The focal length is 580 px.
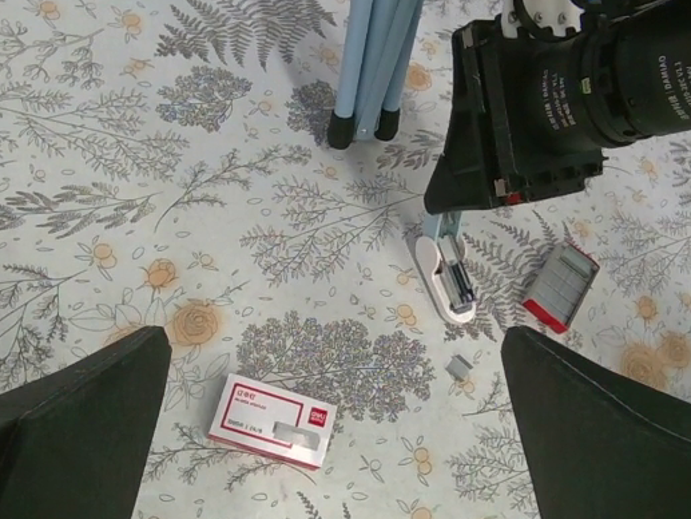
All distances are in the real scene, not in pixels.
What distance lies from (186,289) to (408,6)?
0.751 ft

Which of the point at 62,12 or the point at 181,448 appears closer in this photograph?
the point at 181,448

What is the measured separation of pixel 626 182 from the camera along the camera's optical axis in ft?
1.682

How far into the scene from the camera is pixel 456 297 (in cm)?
40.3

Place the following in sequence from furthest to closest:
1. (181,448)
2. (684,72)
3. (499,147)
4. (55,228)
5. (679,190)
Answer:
(679,190), (55,228), (181,448), (499,147), (684,72)

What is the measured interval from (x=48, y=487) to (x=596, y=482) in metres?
0.088

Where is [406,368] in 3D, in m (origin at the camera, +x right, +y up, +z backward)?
(0.041, -0.073, -0.385)

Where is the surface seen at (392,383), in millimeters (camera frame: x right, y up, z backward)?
(31, -81, -378)

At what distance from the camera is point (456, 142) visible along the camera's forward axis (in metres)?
0.345

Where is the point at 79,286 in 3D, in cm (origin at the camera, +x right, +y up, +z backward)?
(-16.1, -1.7, -34.8)

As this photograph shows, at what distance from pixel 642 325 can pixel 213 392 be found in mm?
335

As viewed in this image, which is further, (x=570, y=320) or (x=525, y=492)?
(x=570, y=320)

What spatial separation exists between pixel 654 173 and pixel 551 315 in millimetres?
211

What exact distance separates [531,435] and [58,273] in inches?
12.18

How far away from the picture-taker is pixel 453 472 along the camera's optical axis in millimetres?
365

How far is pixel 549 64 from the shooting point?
0.914 feet

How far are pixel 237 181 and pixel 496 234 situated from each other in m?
0.202

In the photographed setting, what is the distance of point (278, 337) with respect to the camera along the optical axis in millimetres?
369

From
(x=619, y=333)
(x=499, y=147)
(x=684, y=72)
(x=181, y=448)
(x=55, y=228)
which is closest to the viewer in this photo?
(x=684, y=72)

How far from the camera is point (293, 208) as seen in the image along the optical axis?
410 mm

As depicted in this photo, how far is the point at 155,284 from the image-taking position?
14.23 inches

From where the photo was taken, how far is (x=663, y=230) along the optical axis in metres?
0.501

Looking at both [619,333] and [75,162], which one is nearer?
[75,162]
